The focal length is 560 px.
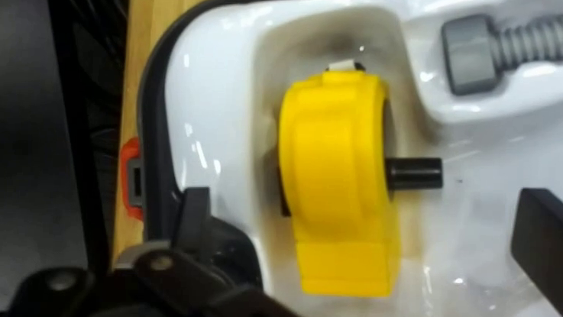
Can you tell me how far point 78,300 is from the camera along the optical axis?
102 mm

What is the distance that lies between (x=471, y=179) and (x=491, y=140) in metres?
0.014

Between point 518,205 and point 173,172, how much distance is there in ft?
0.325

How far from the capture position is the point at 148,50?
0.219 metres

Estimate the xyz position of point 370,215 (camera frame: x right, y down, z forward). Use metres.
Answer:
(0.022, 0.014, 0.142)

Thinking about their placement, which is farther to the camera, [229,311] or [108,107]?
[108,107]

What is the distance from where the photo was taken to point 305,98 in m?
0.145

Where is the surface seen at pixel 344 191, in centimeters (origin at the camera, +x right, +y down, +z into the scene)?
(1.6, 0.8, 14.0)

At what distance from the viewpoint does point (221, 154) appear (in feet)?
0.513

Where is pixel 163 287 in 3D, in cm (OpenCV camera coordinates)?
(-2.3, 2.5, 10.8)

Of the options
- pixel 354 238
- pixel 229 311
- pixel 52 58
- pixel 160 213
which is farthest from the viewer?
pixel 52 58

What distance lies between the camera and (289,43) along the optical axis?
157 millimetres

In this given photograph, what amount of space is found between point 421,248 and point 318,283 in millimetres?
37

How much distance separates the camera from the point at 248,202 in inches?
6.09

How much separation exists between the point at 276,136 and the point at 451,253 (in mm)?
64

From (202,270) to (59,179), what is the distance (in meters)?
0.138

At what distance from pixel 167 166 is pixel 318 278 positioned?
55 mm

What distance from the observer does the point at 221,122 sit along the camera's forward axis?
0.156 meters

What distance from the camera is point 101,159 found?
23.5 cm

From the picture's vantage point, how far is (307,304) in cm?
16.8

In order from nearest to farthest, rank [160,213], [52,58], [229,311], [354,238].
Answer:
[229,311], [354,238], [160,213], [52,58]

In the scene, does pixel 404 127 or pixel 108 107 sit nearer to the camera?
pixel 404 127

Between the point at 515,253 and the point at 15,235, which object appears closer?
the point at 515,253
